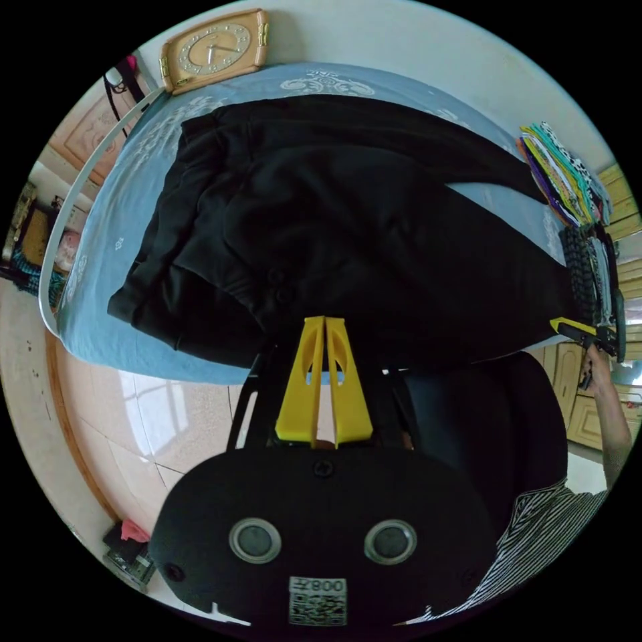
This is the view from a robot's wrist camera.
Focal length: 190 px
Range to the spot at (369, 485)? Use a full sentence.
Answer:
The camera is separated from the spot at (369, 485) by 0.042 m.
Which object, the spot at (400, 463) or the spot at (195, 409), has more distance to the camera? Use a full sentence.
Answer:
Comparing how far the spot at (400, 463) and the spot at (195, 409) are from the camera, the farther is the spot at (195, 409).
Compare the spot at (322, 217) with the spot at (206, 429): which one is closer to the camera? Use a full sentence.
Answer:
Of the two, the spot at (322, 217) and the spot at (206, 429), the one nearest the camera is the spot at (322, 217).
